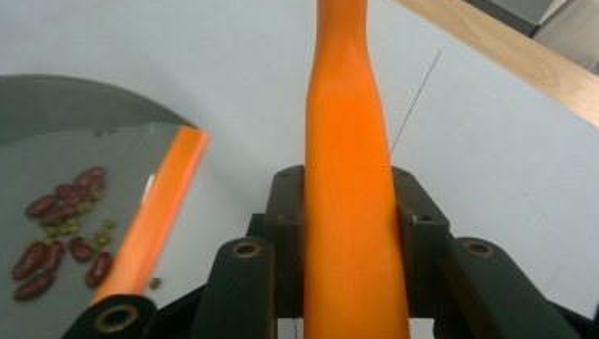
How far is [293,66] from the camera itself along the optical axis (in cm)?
26.0

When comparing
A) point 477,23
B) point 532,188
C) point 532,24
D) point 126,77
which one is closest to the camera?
point 532,188

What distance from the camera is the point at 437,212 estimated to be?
7.9cm

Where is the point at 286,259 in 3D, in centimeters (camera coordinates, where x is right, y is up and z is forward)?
(-0.3, -2.0, 7.8)

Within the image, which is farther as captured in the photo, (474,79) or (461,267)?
(474,79)

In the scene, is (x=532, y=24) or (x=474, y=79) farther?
(x=532, y=24)

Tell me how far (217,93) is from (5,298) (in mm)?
156

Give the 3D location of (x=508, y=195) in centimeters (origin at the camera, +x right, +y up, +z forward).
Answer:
(12.8, -1.6, 21.0)

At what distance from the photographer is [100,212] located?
0.186 meters

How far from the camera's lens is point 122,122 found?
22.0 centimetres

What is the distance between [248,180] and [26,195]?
0.384ft

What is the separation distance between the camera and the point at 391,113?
24.2 cm

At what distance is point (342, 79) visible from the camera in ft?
0.365

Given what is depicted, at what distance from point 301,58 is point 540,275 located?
20.8 centimetres

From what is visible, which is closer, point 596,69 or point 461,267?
point 461,267

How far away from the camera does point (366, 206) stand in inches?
3.32

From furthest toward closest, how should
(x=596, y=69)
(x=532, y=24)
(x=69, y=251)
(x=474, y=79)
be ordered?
1. (x=532, y=24)
2. (x=596, y=69)
3. (x=474, y=79)
4. (x=69, y=251)

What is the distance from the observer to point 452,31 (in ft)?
1.111

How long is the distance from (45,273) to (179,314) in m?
0.143

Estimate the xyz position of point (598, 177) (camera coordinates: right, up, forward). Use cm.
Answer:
(19.7, -0.5, 22.3)

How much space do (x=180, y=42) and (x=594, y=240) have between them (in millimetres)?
303

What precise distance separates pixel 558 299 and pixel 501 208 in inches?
2.16

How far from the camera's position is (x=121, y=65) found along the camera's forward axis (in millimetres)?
249
